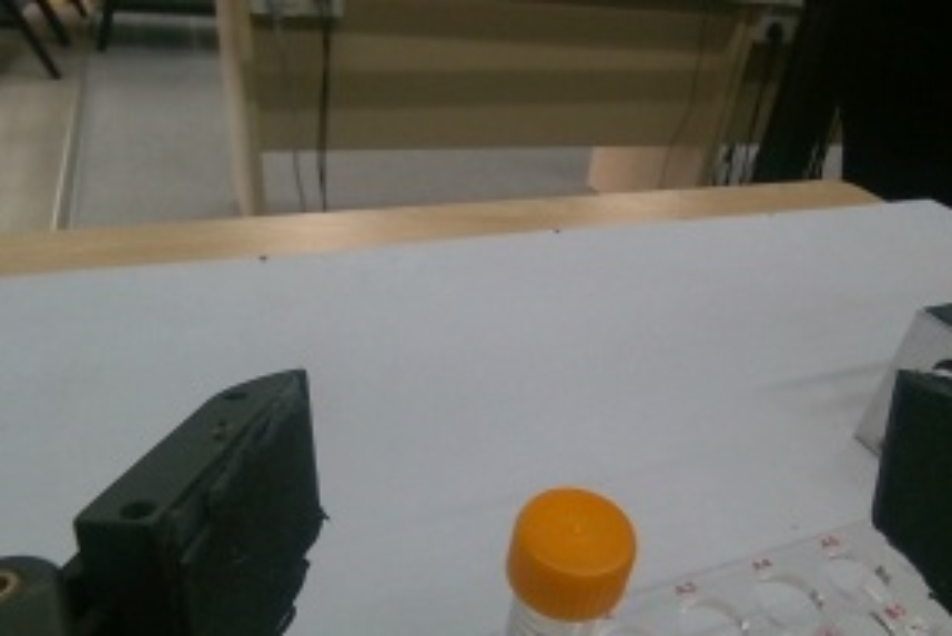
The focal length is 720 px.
**What's the minimum gripper opening that fits around the orange cap seen at column 574, row 534? Tell me briefly.**
About 1.9 cm, judging by the image.

**Along the viewing direction, how far away is the orange cap seen at column 574, row 534? Answer in a sentence.**
The orange cap seen at column 574, row 534 sits about 11.9 cm away.

